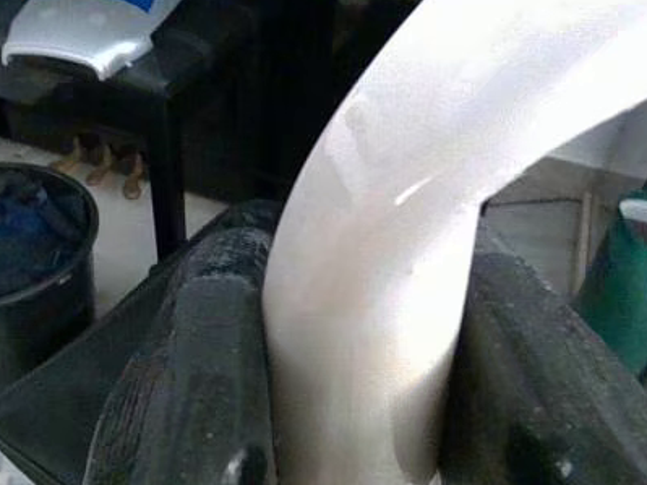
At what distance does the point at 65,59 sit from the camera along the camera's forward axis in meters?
0.676

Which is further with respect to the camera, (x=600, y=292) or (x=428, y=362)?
(x=600, y=292)

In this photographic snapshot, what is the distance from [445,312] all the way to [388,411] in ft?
0.041

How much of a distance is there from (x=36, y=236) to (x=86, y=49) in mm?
243

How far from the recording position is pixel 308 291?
0.200 ft

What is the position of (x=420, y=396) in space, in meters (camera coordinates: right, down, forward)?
(0.010, 0.016, 0.068)

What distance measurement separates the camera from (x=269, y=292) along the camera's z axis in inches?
2.61

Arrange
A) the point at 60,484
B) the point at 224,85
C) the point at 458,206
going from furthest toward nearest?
the point at 224,85 > the point at 60,484 > the point at 458,206

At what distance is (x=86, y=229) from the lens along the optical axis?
78.7 centimetres

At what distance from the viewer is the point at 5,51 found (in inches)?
26.90

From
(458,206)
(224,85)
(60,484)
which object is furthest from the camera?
(224,85)

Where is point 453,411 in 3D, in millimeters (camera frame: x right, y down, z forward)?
(14, 18, 72)

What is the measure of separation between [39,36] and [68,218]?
0.757 ft

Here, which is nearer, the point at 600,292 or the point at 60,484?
the point at 60,484

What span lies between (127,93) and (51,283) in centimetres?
22.8

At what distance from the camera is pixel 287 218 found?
0.213 feet

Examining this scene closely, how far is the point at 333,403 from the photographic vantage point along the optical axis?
0.067m

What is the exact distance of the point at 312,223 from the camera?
0.060m

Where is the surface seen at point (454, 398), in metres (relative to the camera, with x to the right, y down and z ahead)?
(0.014, 0.017, 0.071)

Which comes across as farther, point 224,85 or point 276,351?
point 224,85

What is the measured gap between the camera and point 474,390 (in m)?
0.067

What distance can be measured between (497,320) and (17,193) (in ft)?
2.787

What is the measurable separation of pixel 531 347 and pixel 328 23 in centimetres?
87.2
